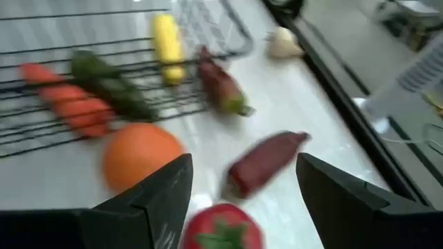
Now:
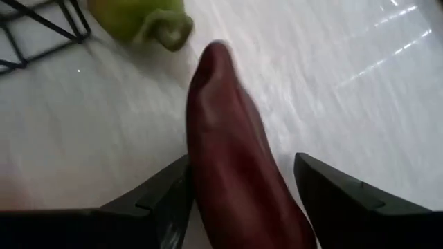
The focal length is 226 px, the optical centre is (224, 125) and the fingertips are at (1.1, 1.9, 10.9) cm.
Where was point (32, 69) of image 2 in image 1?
[181, 118]
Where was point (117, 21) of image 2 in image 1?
[229, 105]
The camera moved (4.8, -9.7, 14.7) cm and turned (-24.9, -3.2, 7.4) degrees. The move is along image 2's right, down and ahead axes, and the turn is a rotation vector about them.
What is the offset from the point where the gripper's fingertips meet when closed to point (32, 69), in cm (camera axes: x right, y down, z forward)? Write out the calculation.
Same point in image 1: (181, 118)
Lens distortion: small
Without the rotation = (181, 118) rotated by (24.9, 3.2, -7.4) degrees = (183, 18)
Parallax in x = 183 − 32 = 151 px
Pixels from centre = 183 − 224 = -41 px
Depth = (focal length × move right − pixels from centre × move ahead) / parallax = (226 × 4.8 − (-41) × 14.7) / 151 = (1084.8 − (-602.7)) / 151 = 1687.5 / 151 = 11.2 cm
Right of the camera ≈ -9.7 cm
Down from the camera ≈ -2.8 cm
Offset = (right, down, depth) − fingertips = (-9.7, -2.8, 11.2) − (1.1, 1.9, 10.9) = (-10.8, -4.7, 0.3) cm
If I closed now, would that point be between the fingertips? no
